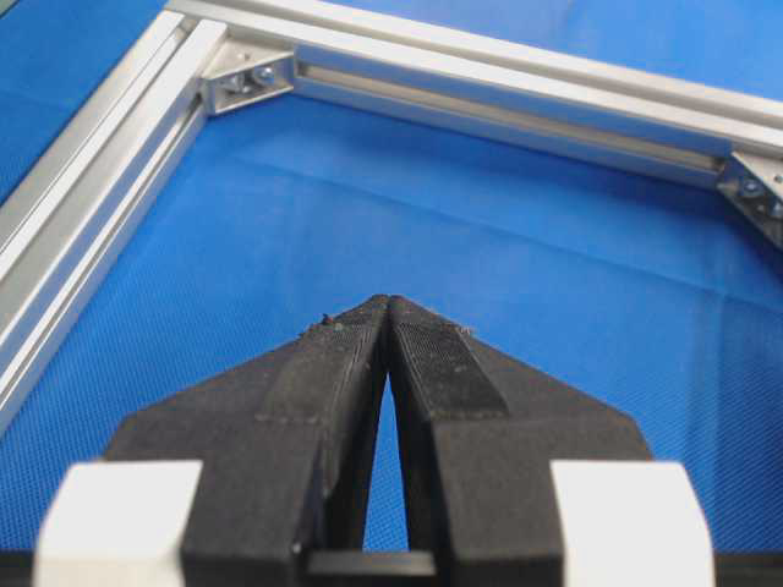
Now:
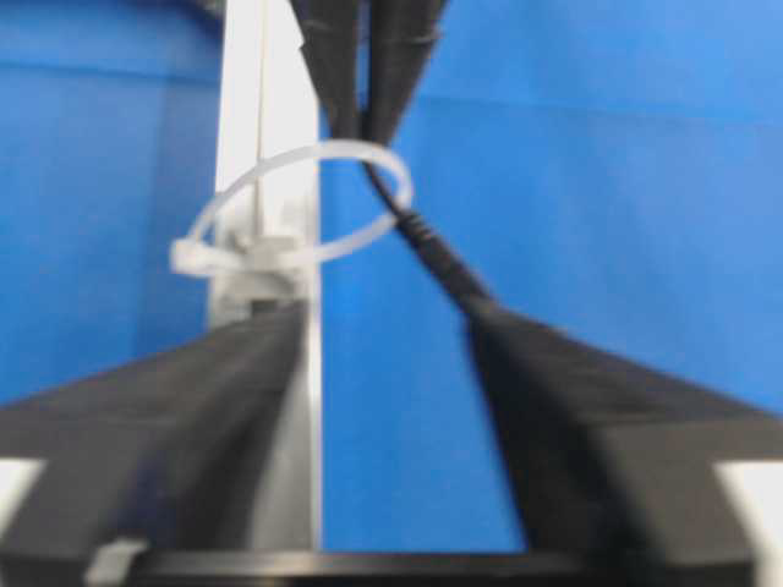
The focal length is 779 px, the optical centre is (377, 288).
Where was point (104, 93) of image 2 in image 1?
[662, 301]
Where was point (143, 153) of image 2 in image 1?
[706, 375]
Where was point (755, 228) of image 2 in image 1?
out of view
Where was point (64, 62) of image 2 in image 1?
[621, 261]
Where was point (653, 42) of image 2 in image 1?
out of view
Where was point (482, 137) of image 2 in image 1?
out of view
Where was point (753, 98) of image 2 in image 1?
out of view
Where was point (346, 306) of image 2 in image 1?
out of view
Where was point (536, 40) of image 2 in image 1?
out of view
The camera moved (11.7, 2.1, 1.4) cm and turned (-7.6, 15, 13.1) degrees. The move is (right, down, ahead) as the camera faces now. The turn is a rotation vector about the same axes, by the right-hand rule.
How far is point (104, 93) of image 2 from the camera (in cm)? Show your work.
Same point in image 1: (662, 301)
Lens distortion: small
With the camera's turn undone = (662, 301) rotated by (7.6, -15, -13.1) degrees = (434, 160)
Disparity in x = 434 - 104 = 330 px
Pixels from centre = 434 - 377 = 57 px
Depth = (focal length · move right - pixels from centre · move ahead) / disparity = (779 · 11.7 - 57 · 1.4) / 330 = (9114.3 - 79.8) / 330 = 9034.5 / 330 = 27.4 cm
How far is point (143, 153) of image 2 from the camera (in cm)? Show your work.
Same point in image 1: (706, 375)
Lens distortion: small
With the camera's turn undone = (706, 375) rotated by (7.6, -15, -13.1) degrees = (485, 220)
Disparity in x = 485 - 143 = 342 px
Pixels from centre = 485 - 377 = 108 px
Depth = (focal length · move right - pixels from centre · move ahead) / disparity = (779 · 11.7 - 108 · 1.4) / 342 = (9114.3 - 151.2) / 342 = 8963.1 / 342 = 26.2 cm
